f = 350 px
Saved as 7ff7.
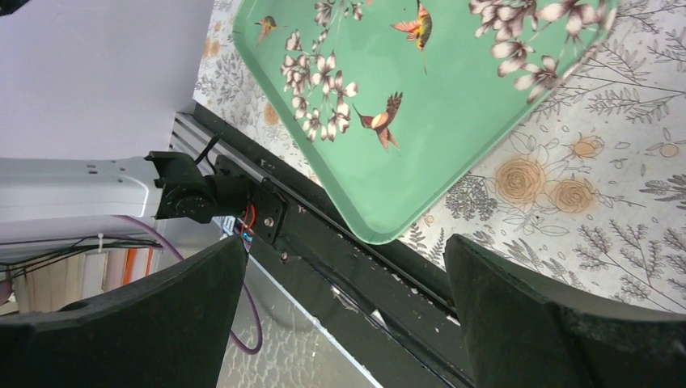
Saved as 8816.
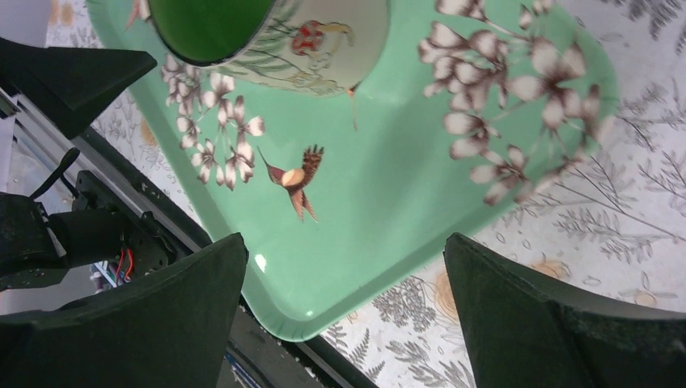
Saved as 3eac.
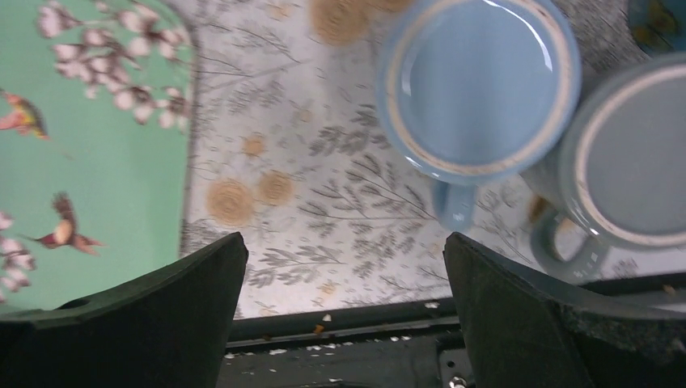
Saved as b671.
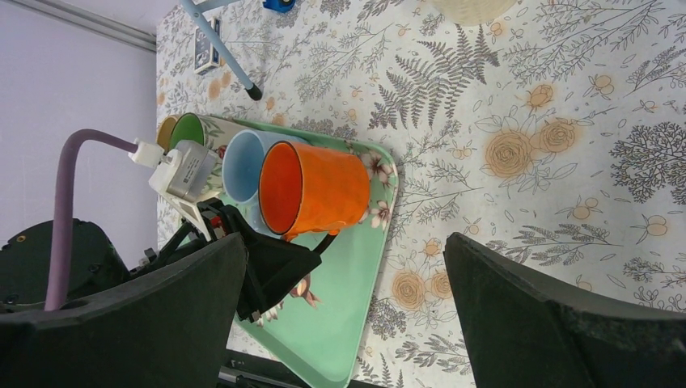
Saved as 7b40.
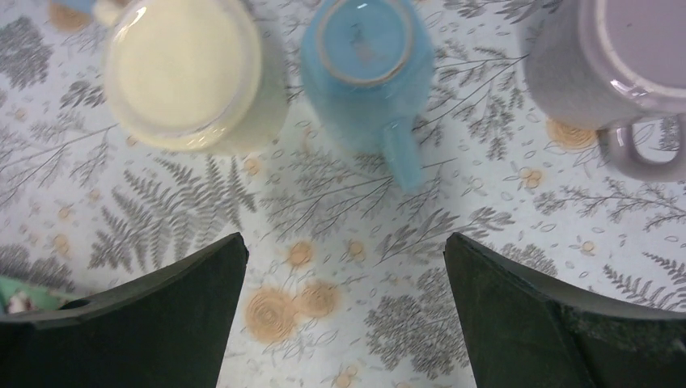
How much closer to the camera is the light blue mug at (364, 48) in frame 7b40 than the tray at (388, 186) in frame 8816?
89 millimetres
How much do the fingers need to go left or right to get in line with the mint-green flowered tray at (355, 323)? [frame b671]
right by 12 millimetres
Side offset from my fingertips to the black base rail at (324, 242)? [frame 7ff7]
left by 27 millimetres
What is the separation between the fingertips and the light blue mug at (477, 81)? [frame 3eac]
105 millimetres
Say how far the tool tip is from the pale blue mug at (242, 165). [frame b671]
342 millimetres
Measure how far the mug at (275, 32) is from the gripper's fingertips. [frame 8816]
103 millimetres
